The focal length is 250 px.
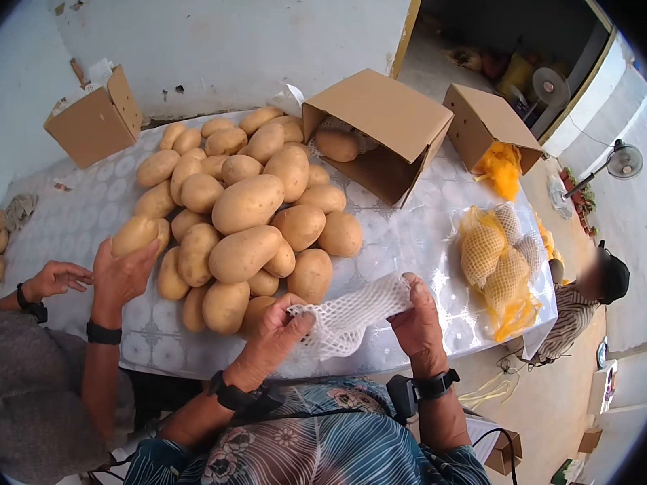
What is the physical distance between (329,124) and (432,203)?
311mm

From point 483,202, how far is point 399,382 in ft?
1.680

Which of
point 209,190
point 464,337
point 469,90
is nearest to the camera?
point 209,190

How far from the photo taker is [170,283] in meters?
0.376

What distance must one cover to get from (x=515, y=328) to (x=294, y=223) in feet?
1.843

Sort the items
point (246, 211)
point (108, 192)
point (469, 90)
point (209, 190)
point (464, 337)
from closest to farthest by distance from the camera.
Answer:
1. point (246, 211)
2. point (209, 190)
3. point (464, 337)
4. point (108, 192)
5. point (469, 90)

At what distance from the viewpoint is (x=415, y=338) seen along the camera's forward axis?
1.033ft

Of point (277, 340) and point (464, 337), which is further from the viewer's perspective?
point (464, 337)

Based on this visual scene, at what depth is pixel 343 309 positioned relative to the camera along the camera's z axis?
32.0 cm

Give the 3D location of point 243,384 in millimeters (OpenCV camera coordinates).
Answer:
(-97, 176, 260)

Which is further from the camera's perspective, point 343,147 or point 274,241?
point 343,147

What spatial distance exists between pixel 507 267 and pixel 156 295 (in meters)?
0.743

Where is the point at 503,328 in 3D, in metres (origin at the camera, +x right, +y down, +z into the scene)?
(0.398, 0.182, 0.417)

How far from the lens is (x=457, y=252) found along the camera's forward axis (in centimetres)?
50.6

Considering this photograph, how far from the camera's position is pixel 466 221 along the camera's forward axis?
528 millimetres

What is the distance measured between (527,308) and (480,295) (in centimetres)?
17.6

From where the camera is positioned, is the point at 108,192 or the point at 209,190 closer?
the point at 209,190

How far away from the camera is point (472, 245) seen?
1.520ft

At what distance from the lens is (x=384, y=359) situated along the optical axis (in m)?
0.409

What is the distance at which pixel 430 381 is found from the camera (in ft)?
0.957

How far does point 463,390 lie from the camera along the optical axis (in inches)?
39.95

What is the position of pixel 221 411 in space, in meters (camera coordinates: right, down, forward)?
(-0.128, 0.218, 0.245)

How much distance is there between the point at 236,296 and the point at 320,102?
409 millimetres
